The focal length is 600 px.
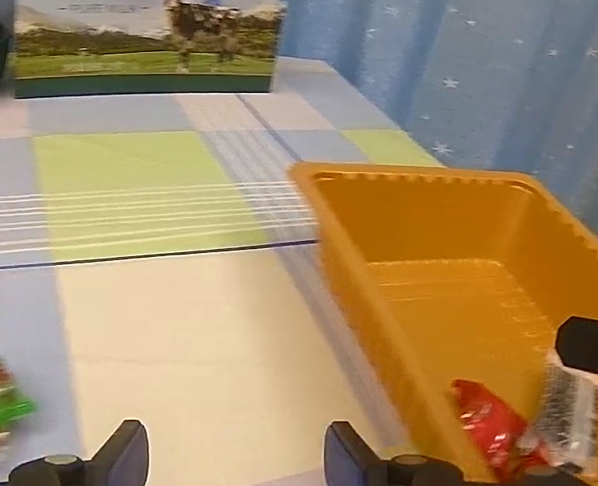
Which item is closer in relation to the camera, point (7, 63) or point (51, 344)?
point (51, 344)

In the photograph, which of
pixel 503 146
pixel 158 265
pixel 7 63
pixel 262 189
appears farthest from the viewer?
pixel 503 146

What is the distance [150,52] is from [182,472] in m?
0.44

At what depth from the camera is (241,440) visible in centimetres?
27.8

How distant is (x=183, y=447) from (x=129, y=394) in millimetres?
42

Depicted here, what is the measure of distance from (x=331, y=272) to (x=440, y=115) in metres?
0.62

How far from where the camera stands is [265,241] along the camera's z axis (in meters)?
0.42

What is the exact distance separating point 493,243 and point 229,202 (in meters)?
0.21

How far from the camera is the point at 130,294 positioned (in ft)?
1.13

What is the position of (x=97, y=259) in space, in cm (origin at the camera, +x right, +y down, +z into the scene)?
(-12.7, 0.9, 36.3)

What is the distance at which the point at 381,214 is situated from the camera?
40.9 centimetres

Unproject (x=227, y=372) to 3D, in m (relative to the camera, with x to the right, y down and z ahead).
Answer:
(-0.038, 0.069, 0.313)

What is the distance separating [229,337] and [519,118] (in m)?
0.77

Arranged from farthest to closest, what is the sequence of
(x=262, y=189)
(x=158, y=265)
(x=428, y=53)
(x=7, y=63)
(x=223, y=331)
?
(x=428, y=53), (x=7, y=63), (x=262, y=189), (x=158, y=265), (x=223, y=331)

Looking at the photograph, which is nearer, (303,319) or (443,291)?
(303,319)

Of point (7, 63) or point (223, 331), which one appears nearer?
point (223, 331)

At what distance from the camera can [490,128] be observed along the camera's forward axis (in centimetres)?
91.8

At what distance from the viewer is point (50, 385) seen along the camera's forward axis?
27.6 centimetres

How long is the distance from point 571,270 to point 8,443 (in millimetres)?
376

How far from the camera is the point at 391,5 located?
2.617 ft

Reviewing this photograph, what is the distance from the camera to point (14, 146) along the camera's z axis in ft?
1.48

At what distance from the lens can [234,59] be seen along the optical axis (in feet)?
1.99

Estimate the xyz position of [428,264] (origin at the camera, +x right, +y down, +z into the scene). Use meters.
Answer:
(0.096, 0.015, 0.438)
